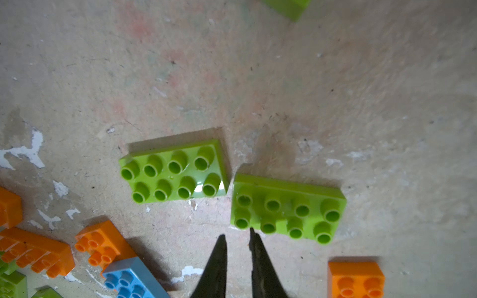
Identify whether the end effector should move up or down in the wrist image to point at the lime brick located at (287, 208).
up

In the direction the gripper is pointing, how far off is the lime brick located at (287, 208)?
1.0 centimetres

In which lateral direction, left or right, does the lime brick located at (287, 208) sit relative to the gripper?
right

